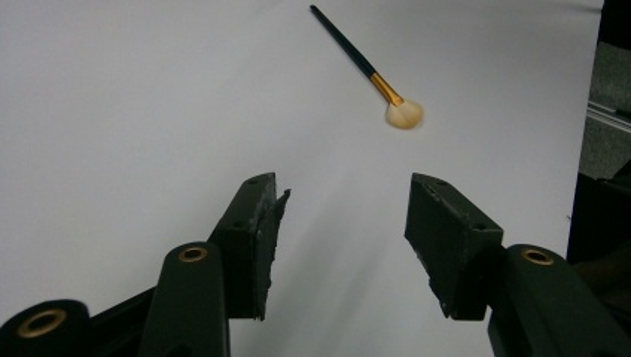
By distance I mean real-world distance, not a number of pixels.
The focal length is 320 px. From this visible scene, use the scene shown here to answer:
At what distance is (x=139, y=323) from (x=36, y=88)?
266 mm

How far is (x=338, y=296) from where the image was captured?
0.169 metres

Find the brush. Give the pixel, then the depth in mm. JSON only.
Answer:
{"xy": [368, 69], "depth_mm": 258}

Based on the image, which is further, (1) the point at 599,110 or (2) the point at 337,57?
(1) the point at 599,110

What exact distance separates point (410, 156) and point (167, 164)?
161mm

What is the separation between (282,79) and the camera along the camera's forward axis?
255mm

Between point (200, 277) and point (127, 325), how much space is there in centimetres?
1.7

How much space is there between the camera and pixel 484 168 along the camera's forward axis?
0.218 m

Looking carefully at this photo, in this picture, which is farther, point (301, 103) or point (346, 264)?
point (301, 103)

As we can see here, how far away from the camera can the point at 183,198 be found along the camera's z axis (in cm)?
19.6

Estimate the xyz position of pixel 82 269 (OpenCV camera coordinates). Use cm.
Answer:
(-12.3, 4.9, 17.0)

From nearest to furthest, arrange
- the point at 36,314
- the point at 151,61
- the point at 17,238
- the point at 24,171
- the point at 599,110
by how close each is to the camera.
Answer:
the point at 36,314, the point at 17,238, the point at 24,171, the point at 151,61, the point at 599,110

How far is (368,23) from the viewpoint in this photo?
301mm

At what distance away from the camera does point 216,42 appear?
0.907 feet

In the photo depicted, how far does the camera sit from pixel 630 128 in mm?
1143

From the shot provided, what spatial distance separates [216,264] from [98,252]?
0.492ft

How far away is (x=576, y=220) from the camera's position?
1.093ft

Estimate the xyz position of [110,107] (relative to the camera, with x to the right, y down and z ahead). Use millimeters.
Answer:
(-148, -51, 232)
